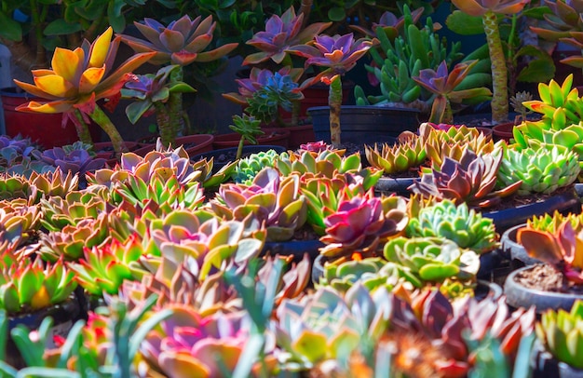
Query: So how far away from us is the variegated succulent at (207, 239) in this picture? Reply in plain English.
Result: In camera coordinates, the variegated succulent at (207, 239) has a depth of 98.4 centimetres.
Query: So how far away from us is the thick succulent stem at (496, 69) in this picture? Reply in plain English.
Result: In camera coordinates, the thick succulent stem at (496, 69) has a depth of 158.0 centimetres.
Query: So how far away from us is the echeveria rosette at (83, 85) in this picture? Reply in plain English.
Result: In camera coordinates, the echeveria rosette at (83, 85) has a depth of 140.6 centimetres.
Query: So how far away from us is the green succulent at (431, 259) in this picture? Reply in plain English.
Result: In camera coordinates, the green succulent at (431, 259) has a depth of 95.4 centimetres.
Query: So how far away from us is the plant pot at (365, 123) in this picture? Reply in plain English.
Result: In camera coordinates, the plant pot at (365, 123) has a depth of 154.4 centimetres.
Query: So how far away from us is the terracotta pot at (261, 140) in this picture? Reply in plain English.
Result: In camera coordinates, the terracotta pot at (261, 140) has a depth of 166.8 centimetres.
